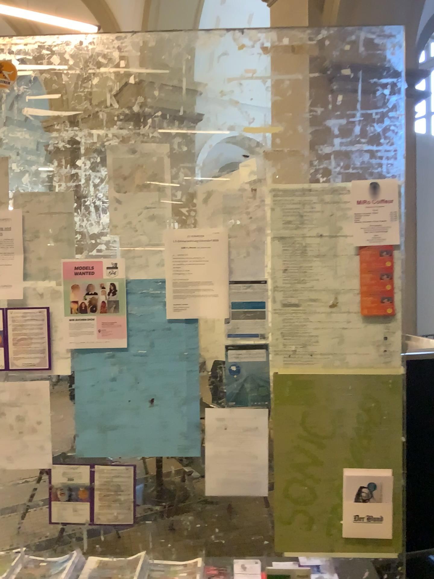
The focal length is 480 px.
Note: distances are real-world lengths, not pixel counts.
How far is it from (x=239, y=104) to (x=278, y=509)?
4.47 ft

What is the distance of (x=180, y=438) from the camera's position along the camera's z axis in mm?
1623

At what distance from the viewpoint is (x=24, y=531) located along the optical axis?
9.13ft

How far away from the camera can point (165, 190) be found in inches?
63.1

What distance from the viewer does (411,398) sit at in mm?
2408

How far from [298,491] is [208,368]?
0.51 meters

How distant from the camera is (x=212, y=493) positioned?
162cm

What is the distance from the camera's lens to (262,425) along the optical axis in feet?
5.28

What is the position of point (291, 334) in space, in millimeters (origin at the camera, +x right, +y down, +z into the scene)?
(253, 173, 1603)

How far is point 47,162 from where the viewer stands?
5.32ft

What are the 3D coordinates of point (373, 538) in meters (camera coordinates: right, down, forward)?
(0.51, 0.84, 1.57)

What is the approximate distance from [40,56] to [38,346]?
3.16ft

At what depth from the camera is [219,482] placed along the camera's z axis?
5.35 feet

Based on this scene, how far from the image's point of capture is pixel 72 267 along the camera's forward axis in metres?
1.59

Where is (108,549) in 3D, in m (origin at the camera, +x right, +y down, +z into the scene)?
(-0.51, 1.26, 2.26)

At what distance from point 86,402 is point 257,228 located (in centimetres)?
83

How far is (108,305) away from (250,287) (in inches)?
18.8

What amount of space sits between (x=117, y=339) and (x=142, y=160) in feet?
1.97
